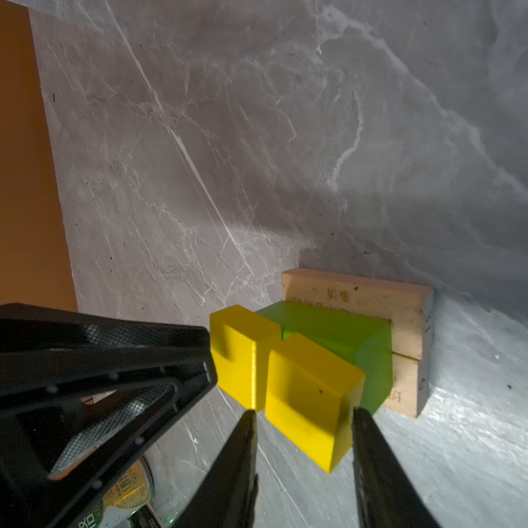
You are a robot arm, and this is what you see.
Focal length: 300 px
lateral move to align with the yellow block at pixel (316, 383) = 4 mm to the right
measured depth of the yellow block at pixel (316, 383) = 93 mm
